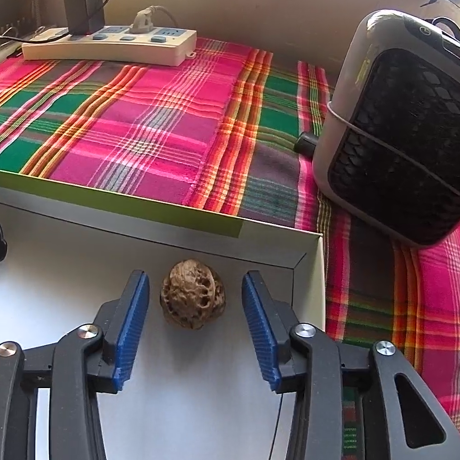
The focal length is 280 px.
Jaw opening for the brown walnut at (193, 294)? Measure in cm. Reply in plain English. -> Around 2.8 centimetres, I'd say.
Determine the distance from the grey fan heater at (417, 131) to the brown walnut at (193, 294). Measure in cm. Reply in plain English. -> Roughly 13.5 centimetres in a straight line.
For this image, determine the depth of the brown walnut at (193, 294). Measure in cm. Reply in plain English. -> Its depth is about 10.8 centimetres.
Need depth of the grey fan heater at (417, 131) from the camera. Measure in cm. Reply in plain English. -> Roughly 10.4 centimetres.
